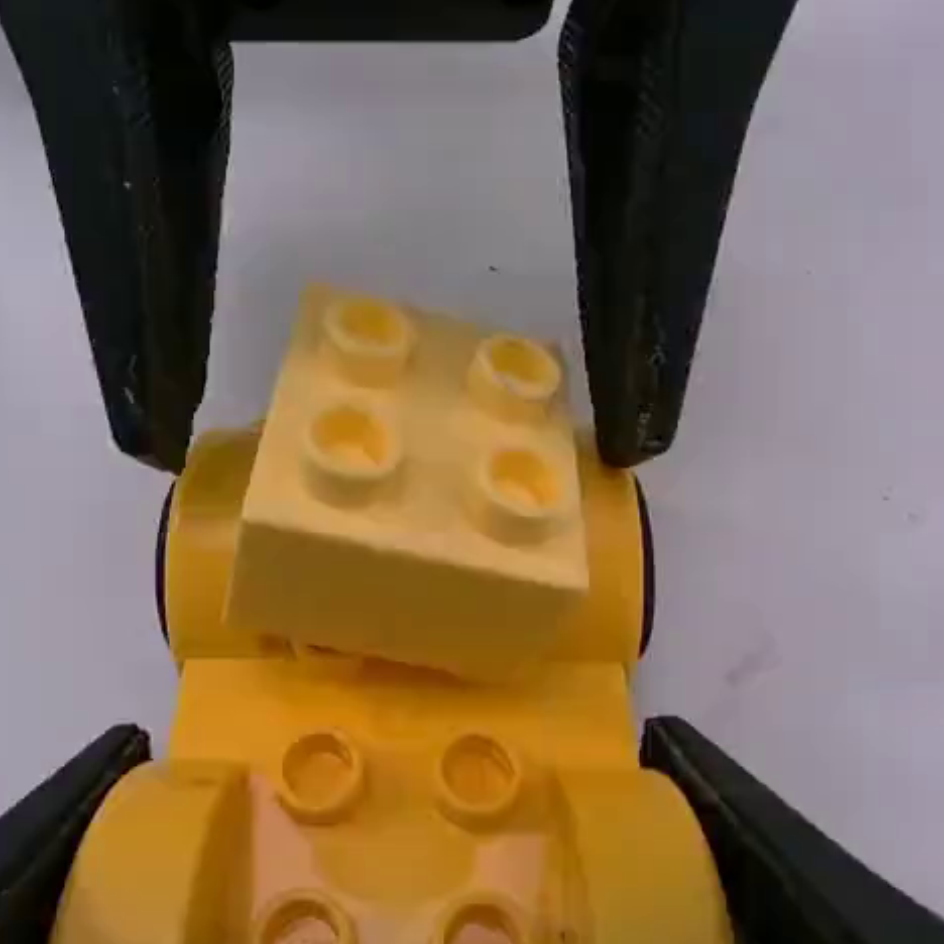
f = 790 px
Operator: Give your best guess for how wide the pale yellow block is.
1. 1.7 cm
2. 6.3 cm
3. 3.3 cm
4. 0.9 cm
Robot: 3
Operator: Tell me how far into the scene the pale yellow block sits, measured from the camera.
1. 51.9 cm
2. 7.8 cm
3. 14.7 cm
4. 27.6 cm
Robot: 2
